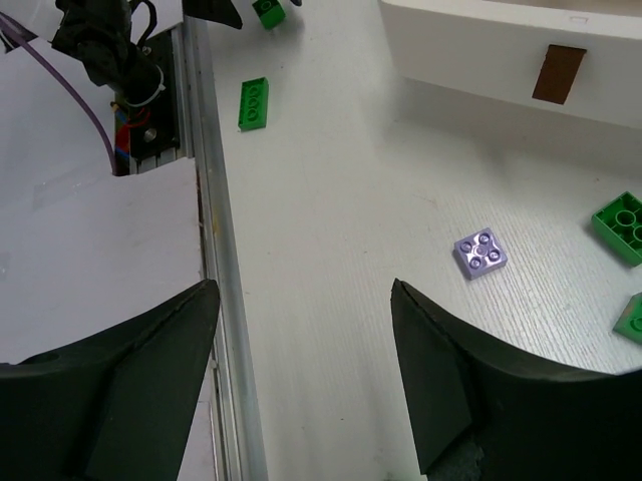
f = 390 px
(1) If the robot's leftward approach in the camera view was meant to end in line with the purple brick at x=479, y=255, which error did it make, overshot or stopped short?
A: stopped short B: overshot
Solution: B
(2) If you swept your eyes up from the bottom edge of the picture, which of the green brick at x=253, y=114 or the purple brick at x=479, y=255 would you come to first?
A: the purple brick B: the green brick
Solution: A
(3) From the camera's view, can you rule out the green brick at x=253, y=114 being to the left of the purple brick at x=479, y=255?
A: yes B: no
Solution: B
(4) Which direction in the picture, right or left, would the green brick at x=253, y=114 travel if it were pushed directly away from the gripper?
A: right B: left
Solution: B
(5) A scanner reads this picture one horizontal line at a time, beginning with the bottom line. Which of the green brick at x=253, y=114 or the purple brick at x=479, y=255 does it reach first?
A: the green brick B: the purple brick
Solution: B
